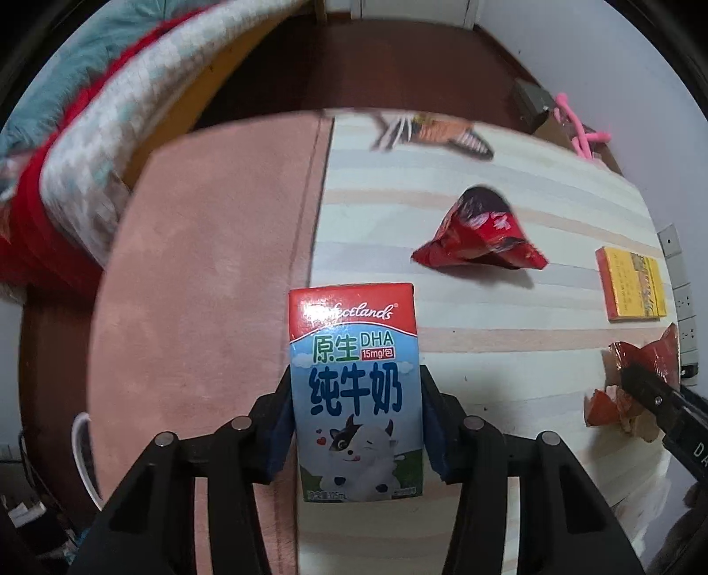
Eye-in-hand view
viewer distance to the spot at pixel column 417, row 515 = 0.110 m.
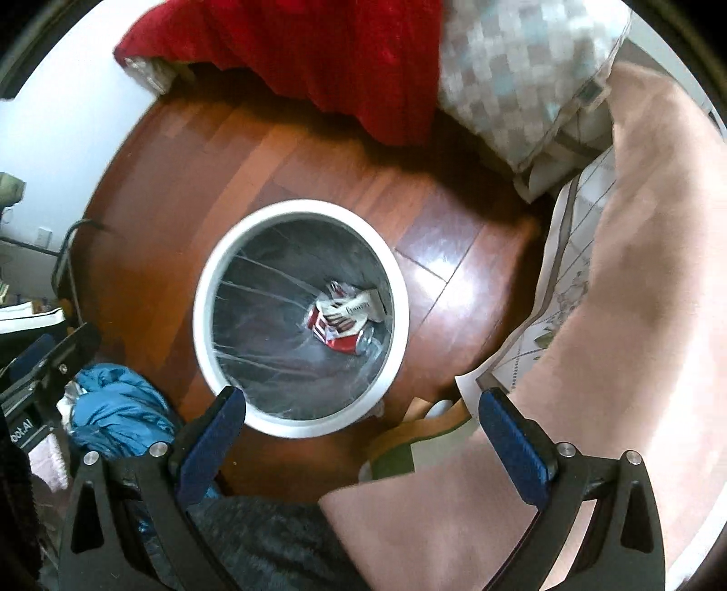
viewer distance to the spot at pixel column 437, row 311 = 0.484 m.
